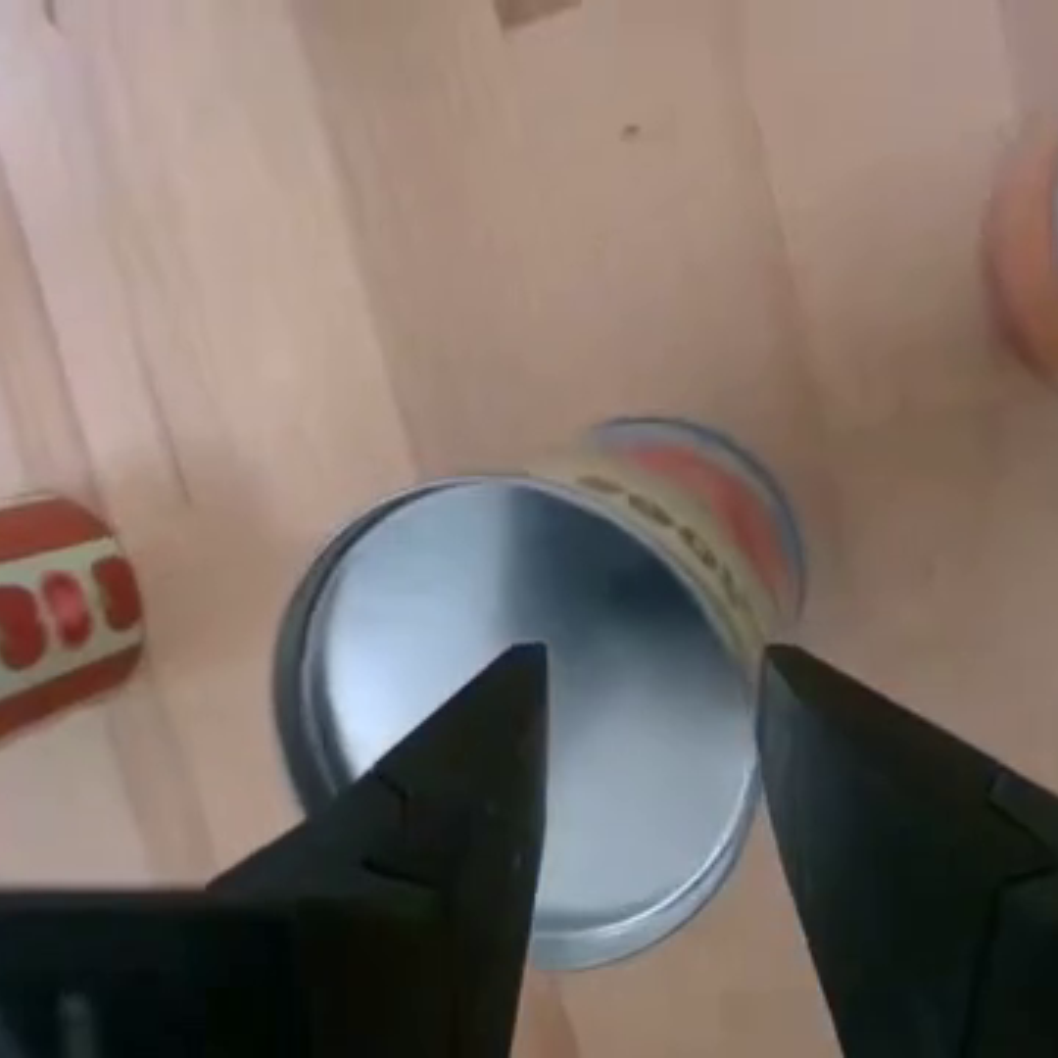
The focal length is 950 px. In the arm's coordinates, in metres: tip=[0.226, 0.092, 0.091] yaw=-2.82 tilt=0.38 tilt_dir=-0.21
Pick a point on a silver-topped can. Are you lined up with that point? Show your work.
Silver-topped can: pixel (627, 736)
Spot straight below the gripper: (689, 673)
Offset right in the image ≈ -0.008 m
Offset up in the image ≈ -0.009 m
Image right, in the arm's axes = (cos(yaw), sin(yaw)) = (cos(-2.82), sin(-2.82)) = (-0.949, -0.316)
Image up, in the arm's axes = (-sin(yaw), cos(yaw)) = (0.316, -0.949)
Move = offset right × image right + offset up × image up = -0.008 × (-0.949, -0.316) + (-0.009) × (0.316, -0.949) = (0.005, 0.011) m
New position = tip + move = (0.226, 0.092) + (0.005, 0.011) = (0.231, 0.103) m
Length of the move = √(0.005² + 0.011²) = 0.012 m
Lined up (within 0.02 m)? 0.012 < 0.02, so yes
